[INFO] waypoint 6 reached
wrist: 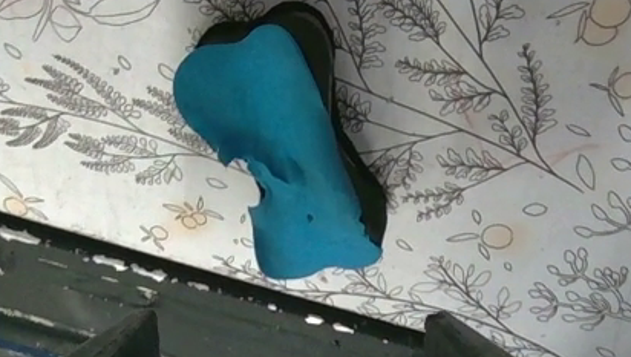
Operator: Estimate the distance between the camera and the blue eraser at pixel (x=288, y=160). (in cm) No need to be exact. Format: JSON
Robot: {"answer_cm": 17}
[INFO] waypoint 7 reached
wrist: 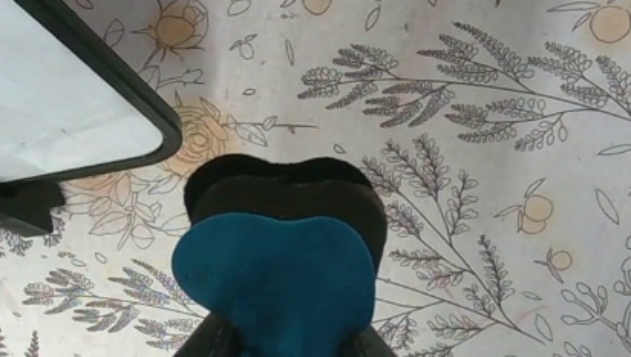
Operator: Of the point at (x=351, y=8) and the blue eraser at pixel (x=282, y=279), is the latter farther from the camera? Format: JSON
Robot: {"answer": false}
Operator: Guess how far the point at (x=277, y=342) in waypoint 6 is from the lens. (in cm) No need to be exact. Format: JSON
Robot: {"answer_cm": 24}
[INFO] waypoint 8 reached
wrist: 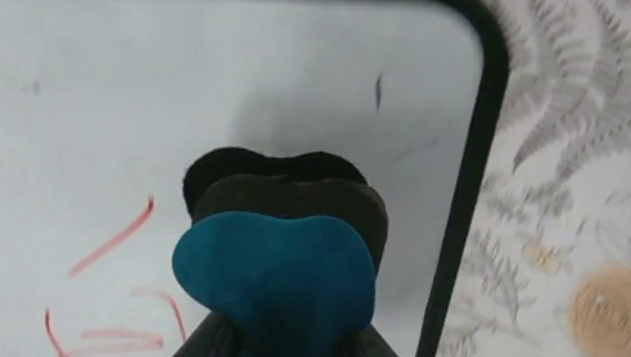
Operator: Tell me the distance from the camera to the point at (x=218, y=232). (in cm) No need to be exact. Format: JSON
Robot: {"answer_cm": 11}
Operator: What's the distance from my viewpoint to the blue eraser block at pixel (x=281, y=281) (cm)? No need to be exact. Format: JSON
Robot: {"answer_cm": 12}
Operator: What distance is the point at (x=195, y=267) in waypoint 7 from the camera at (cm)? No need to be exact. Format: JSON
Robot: {"answer_cm": 12}
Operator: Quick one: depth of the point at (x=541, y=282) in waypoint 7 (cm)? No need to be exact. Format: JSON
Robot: {"answer_cm": 23}
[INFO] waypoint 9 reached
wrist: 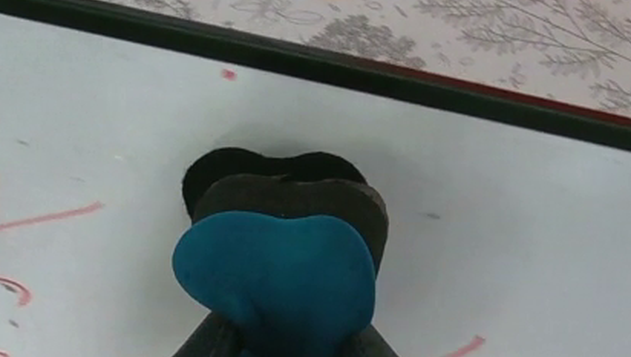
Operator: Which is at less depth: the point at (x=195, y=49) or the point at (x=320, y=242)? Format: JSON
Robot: {"answer": "point at (x=320, y=242)"}
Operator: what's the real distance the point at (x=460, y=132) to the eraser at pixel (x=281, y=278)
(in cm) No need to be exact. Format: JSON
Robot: {"answer_cm": 5}
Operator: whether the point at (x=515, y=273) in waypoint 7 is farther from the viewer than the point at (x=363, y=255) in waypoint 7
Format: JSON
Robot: {"answer": true}
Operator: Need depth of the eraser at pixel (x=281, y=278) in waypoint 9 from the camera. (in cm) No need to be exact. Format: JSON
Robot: {"answer_cm": 12}
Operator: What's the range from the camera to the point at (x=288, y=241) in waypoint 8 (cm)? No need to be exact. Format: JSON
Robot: {"answer_cm": 11}
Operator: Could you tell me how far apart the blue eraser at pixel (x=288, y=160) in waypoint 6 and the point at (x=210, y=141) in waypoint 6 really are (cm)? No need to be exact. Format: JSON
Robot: {"answer_cm": 2}
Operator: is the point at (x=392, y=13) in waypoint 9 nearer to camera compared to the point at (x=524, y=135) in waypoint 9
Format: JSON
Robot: {"answer": false}
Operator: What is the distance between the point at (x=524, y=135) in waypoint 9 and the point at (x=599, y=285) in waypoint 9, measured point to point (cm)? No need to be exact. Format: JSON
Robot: {"answer_cm": 4}
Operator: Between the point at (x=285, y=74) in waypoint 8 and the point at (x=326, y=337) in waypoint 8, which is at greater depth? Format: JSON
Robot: {"answer": "point at (x=285, y=74) in waypoint 8"}
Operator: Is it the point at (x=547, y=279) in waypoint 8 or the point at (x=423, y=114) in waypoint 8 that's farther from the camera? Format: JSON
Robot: {"answer": "point at (x=547, y=279) in waypoint 8"}
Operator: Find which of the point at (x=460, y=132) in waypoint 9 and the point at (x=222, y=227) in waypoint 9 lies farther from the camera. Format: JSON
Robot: {"answer": "point at (x=460, y=132) in waypoint 9"}
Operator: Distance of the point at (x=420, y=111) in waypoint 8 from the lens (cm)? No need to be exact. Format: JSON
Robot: {"answer_cm": 15}
